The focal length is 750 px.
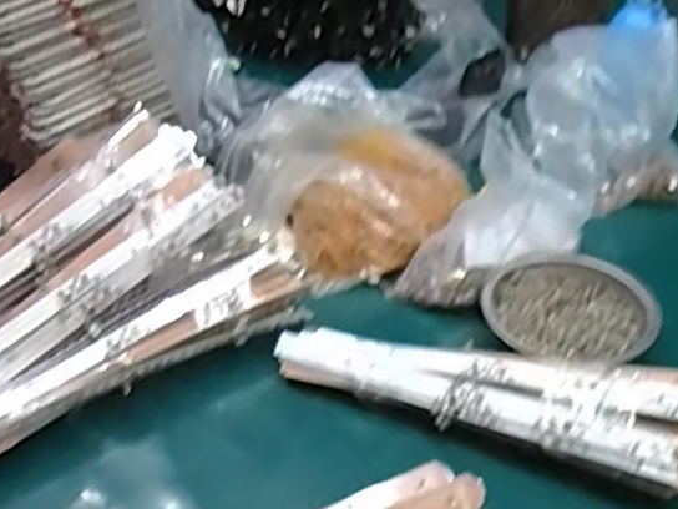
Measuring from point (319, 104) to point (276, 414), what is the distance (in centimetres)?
30.0

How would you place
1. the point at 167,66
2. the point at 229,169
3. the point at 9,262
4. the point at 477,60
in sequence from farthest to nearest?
1. the point at 477,60
2. the point at 167,66
3. the point at 229,169
4. the point at 9,262

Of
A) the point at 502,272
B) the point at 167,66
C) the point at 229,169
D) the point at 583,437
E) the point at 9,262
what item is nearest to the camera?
the point at 583,437

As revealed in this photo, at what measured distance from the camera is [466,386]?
1.699 feet

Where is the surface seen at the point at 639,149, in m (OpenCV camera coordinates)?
(0.287, -0.101, 0.722)

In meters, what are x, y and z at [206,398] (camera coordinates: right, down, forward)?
(-0.102, 0.110, 0.572)

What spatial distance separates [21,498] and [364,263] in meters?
0.331

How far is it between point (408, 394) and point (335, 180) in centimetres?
22.3

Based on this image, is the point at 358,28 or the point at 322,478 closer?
the point at 322,478

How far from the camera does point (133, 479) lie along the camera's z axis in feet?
1.648

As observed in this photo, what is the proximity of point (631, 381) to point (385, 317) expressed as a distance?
0.222 meters

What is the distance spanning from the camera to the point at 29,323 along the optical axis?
1.784ft

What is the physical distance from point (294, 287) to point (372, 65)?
0.520 meters

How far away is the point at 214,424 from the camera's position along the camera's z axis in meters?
0.550

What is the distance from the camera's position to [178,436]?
1.770 ft

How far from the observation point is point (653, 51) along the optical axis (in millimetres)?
789

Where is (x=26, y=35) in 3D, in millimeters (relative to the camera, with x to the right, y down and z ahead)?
(-306, -215, 728)

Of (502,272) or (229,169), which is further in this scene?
(229,169)

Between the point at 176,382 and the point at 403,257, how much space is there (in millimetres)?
226

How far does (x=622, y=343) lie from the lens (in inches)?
22.14

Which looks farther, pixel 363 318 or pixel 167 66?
pixel 167 66

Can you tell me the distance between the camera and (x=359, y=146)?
0.739 m

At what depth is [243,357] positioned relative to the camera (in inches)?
23.66
